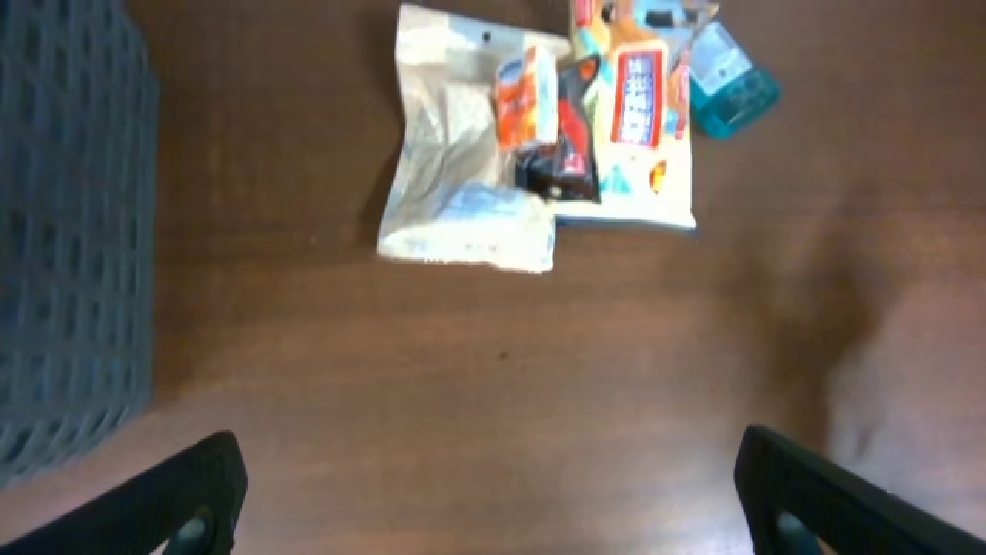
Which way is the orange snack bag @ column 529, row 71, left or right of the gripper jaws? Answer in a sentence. Relative to the end effector, the orange snack bag @ column 529, row 71 falls on the right.
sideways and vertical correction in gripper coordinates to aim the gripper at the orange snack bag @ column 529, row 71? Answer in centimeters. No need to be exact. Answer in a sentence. To line the gripper up with the orange snack bag @ column 529, row 71 in its own frame, it should move 3cm to the right and 4cm up.
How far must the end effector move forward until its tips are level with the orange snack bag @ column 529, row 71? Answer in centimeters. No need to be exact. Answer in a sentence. In the gripper's forward direction, the gap from the tips to the orange snack bag @ column 529, row 71 measures 36cm.
